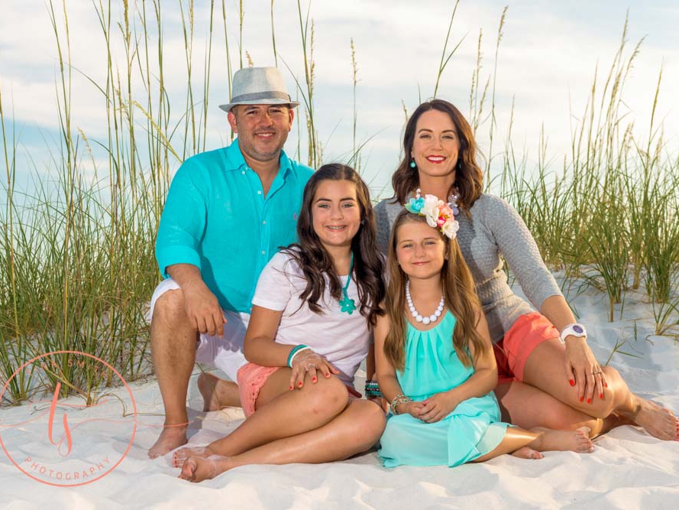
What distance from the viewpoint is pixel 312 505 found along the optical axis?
190 centimetres

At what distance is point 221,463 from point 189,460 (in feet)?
0.32

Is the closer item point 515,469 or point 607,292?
point 515,469

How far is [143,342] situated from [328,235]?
1.49 m

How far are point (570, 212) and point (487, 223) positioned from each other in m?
1.99

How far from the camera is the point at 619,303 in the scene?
411 centimetres

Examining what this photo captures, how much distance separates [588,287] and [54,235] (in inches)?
120

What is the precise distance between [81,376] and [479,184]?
2005 millimetres

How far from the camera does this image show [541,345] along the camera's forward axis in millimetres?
2610

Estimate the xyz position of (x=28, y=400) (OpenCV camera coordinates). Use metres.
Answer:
(-1.45, 0.68, 3.32)

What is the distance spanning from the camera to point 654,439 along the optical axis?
8.50 feet

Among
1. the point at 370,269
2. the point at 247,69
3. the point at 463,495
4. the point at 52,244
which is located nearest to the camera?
the point at 463,495

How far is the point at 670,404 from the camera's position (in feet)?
9.96

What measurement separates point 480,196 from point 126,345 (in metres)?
1.83

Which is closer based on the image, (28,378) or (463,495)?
(463,495)

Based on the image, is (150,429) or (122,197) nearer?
(150,429)

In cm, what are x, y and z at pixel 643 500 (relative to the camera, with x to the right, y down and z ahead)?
(82, 66, 195)

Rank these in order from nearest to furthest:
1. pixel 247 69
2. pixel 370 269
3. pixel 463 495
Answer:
1. pixel 463 495
2. pixel 370 269
3. pixel 247 69

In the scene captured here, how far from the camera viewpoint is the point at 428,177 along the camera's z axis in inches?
110

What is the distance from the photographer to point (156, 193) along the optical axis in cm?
356

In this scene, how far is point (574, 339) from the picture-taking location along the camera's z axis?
2457 millimetres

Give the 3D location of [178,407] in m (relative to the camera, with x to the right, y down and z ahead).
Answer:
(-0.61, 0.58, 2.72)

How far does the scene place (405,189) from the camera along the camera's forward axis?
288cm
